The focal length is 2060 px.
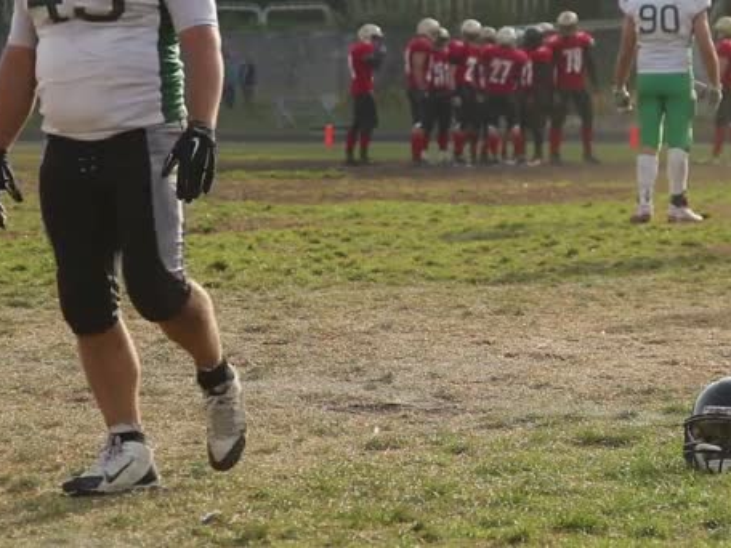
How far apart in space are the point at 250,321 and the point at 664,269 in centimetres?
352

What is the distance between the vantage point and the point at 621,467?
7.01 m

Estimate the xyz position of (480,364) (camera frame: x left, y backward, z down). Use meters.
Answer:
(-0.55, -9.84, 0.43)

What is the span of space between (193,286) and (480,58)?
2348 cm

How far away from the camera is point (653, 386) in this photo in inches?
356

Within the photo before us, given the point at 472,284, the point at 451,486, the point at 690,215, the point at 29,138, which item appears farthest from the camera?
the point at 29,138

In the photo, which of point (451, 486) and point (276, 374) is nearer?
point (451, 486)

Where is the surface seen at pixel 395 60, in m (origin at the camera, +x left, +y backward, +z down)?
(-0.67, -46.37, -4.81)

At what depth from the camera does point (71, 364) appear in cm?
986

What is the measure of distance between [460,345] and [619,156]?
22572mm

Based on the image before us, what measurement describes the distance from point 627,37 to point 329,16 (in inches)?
1214

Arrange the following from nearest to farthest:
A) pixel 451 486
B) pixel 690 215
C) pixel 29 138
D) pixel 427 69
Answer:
pixel 451 486
pixel 690 215
pixel 427 69
pixel 29 138

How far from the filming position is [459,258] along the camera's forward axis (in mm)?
14679

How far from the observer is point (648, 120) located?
55.1 ft

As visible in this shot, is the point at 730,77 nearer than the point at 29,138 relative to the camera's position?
Yes

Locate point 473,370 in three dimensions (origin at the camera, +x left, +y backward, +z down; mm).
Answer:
(-505, -9626, 453)

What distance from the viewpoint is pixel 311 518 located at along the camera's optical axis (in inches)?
248

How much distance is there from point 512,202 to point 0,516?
14.7 meters

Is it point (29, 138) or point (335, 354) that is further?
point (29, 138)

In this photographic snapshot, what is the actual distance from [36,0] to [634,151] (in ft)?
92.1

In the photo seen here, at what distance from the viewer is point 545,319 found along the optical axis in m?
11.5

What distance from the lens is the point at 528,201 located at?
69.2 feet

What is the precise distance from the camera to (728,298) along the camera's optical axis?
40.1 ft
